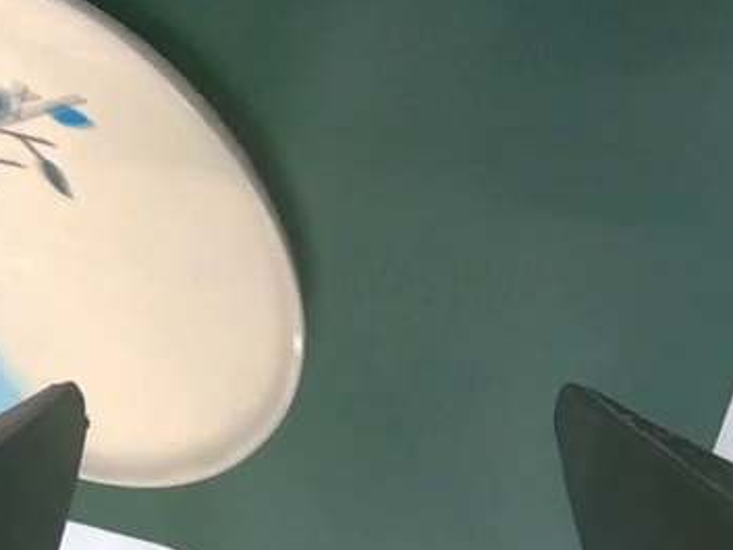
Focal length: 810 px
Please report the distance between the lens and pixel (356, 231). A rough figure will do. The range from the camera to pixel (356, 231) is 9 inches.
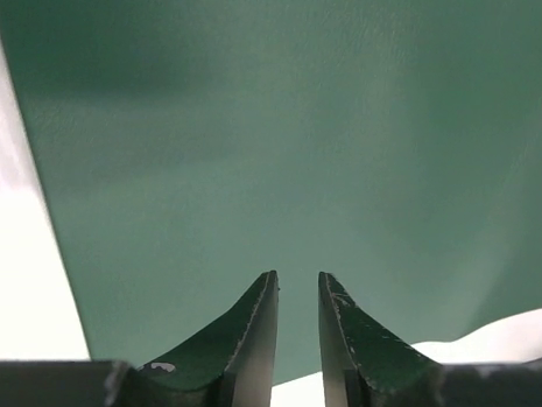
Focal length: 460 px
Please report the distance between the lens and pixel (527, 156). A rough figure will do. The range from the camera to pixel (527, 156) is 11 inches.
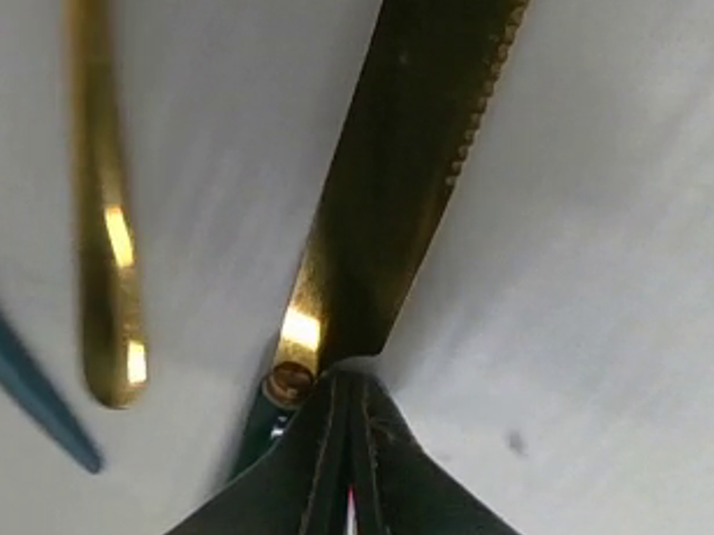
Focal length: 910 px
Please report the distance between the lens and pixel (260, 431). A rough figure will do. The range from the camera to pixel (260, 431) is 6 inches.
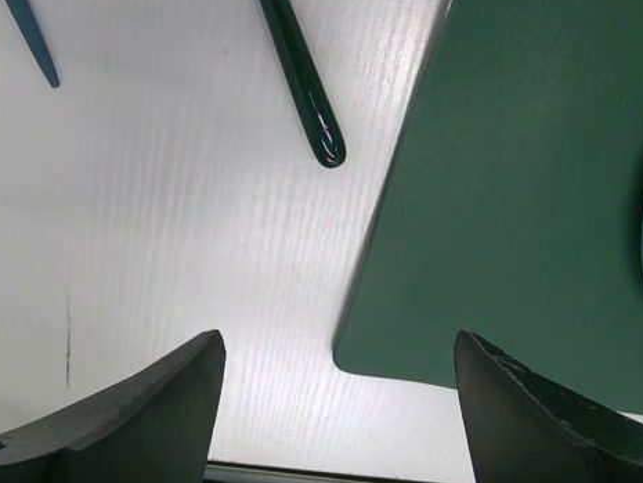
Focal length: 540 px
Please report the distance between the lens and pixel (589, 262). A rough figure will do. The range from the camera to pixel (589, 262) is 11 inches.
